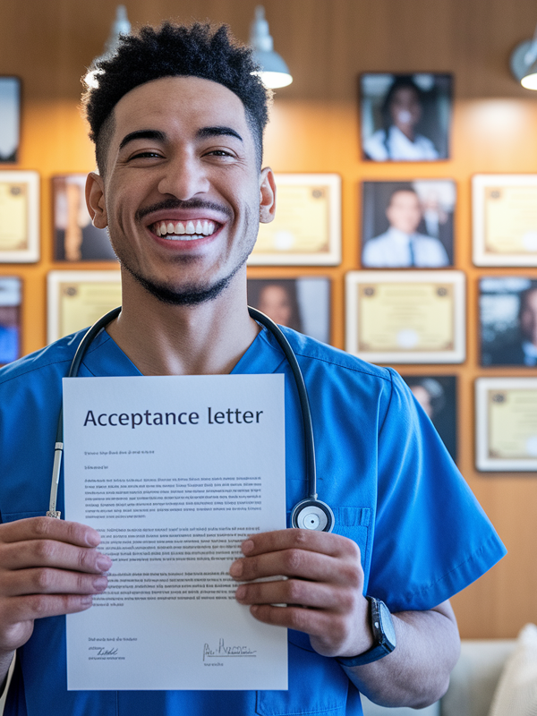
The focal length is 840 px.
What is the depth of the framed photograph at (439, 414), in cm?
299.8
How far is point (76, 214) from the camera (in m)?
2.992
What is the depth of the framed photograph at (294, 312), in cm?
300.4
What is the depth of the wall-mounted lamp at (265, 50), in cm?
276.4
